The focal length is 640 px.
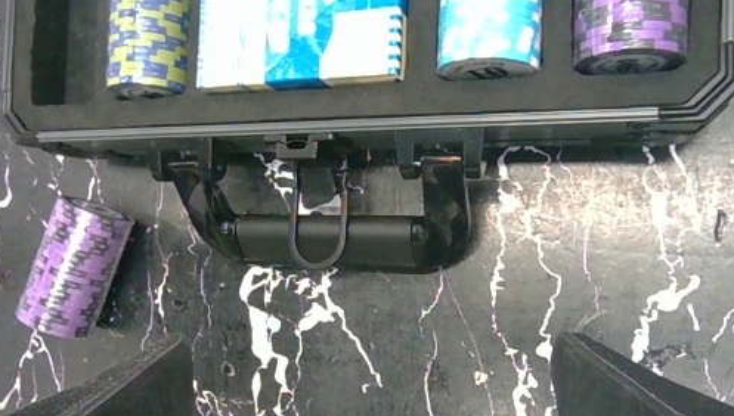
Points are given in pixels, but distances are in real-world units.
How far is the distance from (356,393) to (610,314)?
0.125 m

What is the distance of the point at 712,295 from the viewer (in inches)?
10.36

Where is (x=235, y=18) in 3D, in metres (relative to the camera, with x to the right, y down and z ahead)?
(-0.055, -0.080, 0.280)

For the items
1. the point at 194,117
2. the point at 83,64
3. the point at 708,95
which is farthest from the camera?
the point at 83,64

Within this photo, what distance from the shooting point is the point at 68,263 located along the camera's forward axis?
326mm

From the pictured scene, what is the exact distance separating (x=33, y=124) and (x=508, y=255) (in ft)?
0.792

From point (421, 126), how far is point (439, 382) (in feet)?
0.398

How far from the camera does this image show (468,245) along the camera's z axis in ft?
0.982

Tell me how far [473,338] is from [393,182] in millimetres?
84

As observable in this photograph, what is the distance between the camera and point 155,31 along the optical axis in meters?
0.290

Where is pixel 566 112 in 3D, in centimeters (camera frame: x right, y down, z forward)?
(7.4, -3.5, 24.0)

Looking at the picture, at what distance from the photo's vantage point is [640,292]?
27.2 centimetres

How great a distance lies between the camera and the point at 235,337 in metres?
0.333

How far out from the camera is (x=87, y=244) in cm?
32.8

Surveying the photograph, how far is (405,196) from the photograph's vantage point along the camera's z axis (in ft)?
1.021

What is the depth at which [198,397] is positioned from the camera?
0.336 m

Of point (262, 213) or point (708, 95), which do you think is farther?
point (262, 213)

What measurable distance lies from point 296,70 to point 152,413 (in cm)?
17.7

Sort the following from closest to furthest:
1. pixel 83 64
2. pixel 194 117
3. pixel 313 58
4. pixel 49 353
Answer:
pixel 313 58 → pixel 194 117 → pixel 83 64 → pixel 49 353

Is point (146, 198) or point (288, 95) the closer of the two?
point (288, 95)

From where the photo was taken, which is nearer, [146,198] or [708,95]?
[708,95]

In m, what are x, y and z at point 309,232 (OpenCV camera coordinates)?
(-0.027, 0.012, 0.299)

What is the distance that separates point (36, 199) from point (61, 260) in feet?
0.259
